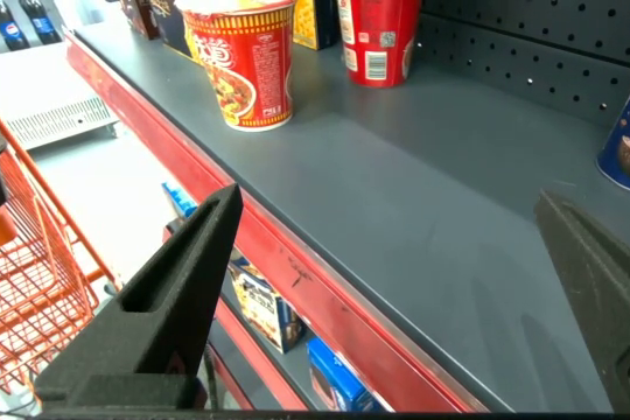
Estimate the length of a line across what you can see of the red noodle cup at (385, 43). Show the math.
Physical size ≈ 8.0 cm
Endpoints: (343, 43), (414, 43)
Size in the image = 414 − 343 = 71 px
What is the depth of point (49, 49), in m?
1.613
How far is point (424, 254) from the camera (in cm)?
25.1
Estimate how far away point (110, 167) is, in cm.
158.5
